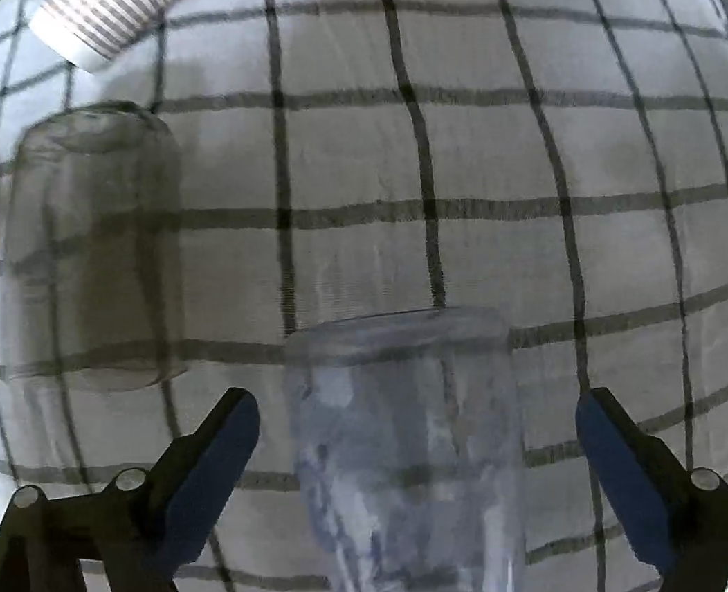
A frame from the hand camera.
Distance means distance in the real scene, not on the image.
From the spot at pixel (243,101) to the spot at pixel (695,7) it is 28.9cm.
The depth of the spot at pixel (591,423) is 9.4cm.
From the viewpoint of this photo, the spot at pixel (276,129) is 16.3cm away.
